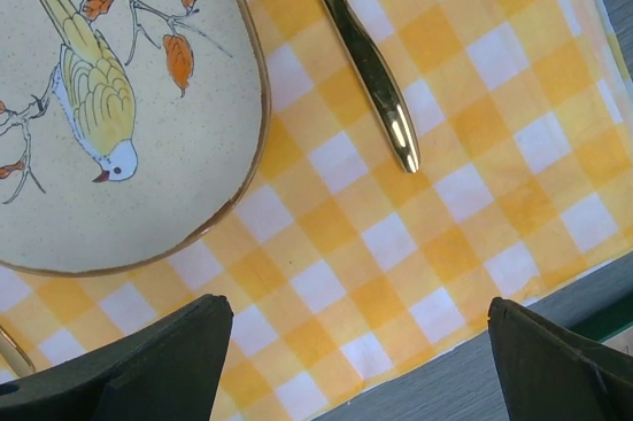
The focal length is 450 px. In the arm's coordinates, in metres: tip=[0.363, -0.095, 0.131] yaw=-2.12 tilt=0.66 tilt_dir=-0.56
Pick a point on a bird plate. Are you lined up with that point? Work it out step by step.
Bird plate: pixel (133, 82)
Spot straight below the gripper: (357, 241)
Error right in the picture ≈ -0.113 m
Error up in the picture ≈ 0.083 m
Picture right, in the arm's axes = (cos(yaw), sin(yaw)) = (cos(-2.12), sin(-2.12)) = (-0.522, -0.853)
Picture up, in the arm's axes = (-sin(yaw), cos(yaw)) = (0.853, -0.522)
Move = error right × picture right + error up × picture up = -0.113 × (-0.522, -0.853) + 0.083 × (0.853, -0.522) = (0.130, 0.053) m
New position = tip + move = (0.363, -0.095) + (0.130, 0.053) = (0.493, -0.042) m
Distance to move = √(0.130² + 0.053²) = 0.140 m
Lined up (within 0.02 m)? 0.140 ≥ 0.02, so no
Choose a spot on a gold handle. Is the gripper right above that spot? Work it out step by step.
Gold handle: pixel (388, 104)
Spot straight below the gripper: (357, 241)
Error right in the picture ≈ 0.017 m
Error up in the picture ≈ 0.074 m
Picture right, in the arm's axes = (cos(yaw), sin(yaw)) = (cos(-2.12), sin(-2.12)) = (-0.522, -0.853)
Picture up, in the arm's axes = (-sin(yaw), cos(yaw)) = (0.853, -0.522)
Move = error right × picture right + error up × picture up = 0.017 × (-0.522, -0.853) + 0.074 × (0.853, -0.522) = (0.054, -0.053) m
New position = tip + move = (0.363, -0.095) + (0.054, -0.053) = (0.417, -0.148) m
Distance to move = √(0.054² + (-0.053)²) = 0.076 m
Lined up (within 0.02 m)? 0.076 ≥ 0.02, so no
